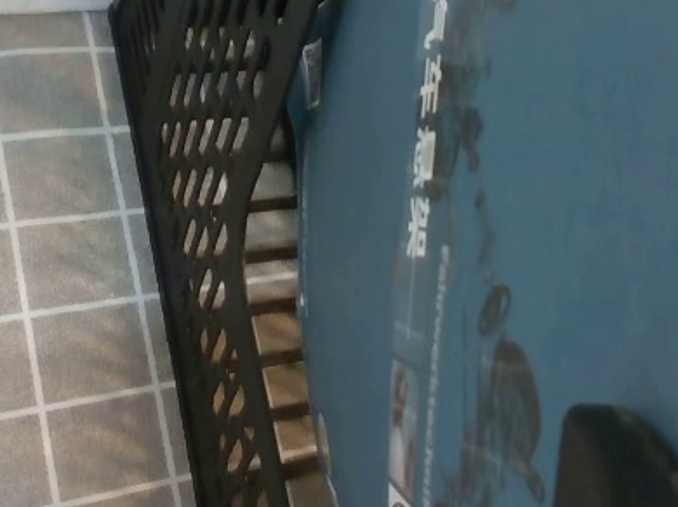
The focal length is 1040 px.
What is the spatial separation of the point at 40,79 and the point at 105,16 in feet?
0.150

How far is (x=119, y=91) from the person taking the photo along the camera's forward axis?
0.490m

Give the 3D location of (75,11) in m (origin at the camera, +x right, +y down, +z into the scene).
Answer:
(-0.127, -0.117, 0.493)

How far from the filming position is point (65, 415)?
437mm

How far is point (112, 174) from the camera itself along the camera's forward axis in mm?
478

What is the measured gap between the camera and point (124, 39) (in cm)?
47.7

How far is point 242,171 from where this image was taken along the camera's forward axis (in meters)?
0.361

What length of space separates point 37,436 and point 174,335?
0.070 m

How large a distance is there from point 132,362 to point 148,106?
113 millimetres

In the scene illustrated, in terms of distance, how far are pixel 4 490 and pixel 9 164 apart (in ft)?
0.471

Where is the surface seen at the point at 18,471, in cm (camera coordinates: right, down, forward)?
(-13.0, 8.9, 42.4)

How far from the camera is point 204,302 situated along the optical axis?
41.4 centimetres

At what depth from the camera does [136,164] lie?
477 mm

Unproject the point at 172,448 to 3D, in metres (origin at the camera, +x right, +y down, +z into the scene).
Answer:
(-0.071, 0.083, 0.446)

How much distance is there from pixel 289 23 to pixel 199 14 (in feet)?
0.294

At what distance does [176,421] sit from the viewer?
0.451 m

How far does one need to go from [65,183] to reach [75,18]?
0.280 feet

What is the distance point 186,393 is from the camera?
1.458 feet
